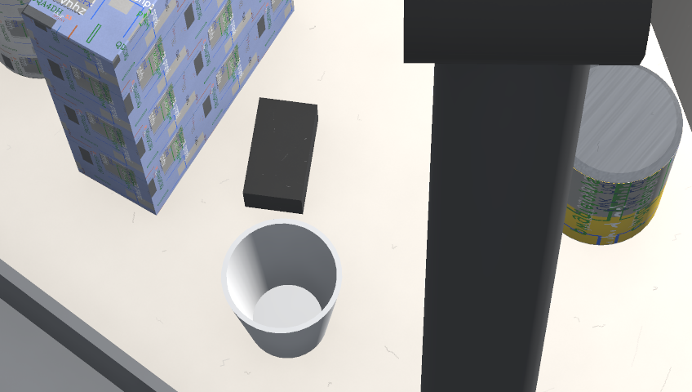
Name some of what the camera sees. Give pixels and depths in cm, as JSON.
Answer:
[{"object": "block", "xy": [281, 155], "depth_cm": 125.7}]

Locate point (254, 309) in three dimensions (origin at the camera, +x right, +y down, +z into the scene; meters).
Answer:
(-0.054, 0.067, 1.243)

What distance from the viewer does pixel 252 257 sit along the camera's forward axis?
120.1 centimetres

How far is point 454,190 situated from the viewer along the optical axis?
0.759 metres

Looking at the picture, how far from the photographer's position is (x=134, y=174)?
121.8 cm

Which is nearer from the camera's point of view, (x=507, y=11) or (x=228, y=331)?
(x=507, y=11)

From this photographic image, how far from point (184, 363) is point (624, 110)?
29.6 centimetres

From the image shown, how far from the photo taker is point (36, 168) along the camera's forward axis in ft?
4.206

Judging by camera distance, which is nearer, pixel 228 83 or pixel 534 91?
pixel 534 91

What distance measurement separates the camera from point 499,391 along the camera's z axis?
90.9 centimetres

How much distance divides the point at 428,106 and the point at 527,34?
0.653 metres

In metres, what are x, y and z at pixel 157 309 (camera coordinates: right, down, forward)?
(-0.111, 0.067, 1.248)

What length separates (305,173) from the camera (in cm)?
125.3

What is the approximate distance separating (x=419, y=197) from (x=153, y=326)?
17.7 centimetres

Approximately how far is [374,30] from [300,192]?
0.127m

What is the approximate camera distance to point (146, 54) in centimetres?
110.4

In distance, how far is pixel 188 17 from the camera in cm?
113.7

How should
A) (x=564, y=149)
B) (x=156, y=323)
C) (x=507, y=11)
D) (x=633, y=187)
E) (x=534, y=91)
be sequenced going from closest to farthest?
(x=507, y=11), (x=534, y=91), (x=564, y=149), (x=633, y=187), (x=156, y=323)
